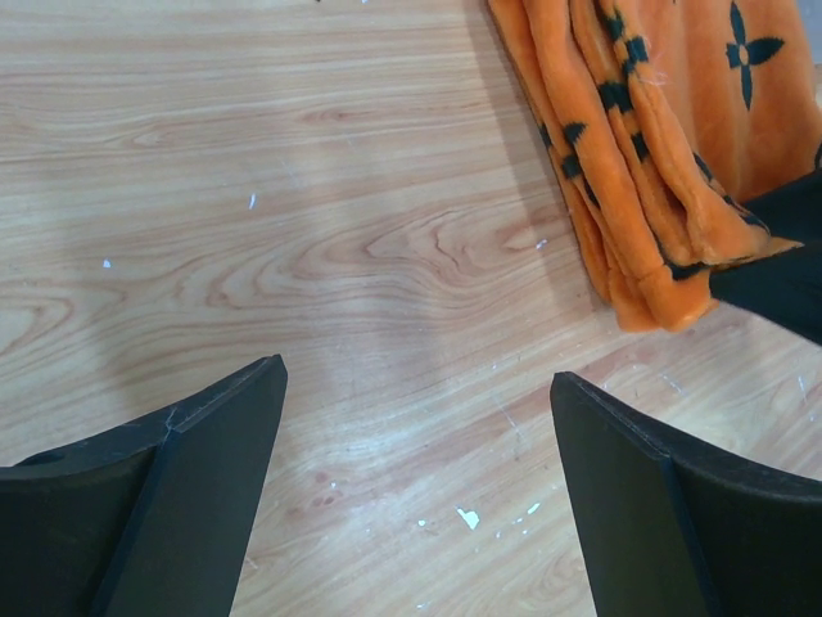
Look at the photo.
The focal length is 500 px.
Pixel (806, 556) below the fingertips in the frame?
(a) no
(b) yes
(b) yes
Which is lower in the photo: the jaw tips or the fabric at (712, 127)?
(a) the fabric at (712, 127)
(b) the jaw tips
(b) the jaw tips
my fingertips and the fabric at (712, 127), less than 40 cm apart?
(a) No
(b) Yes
(b) Yes
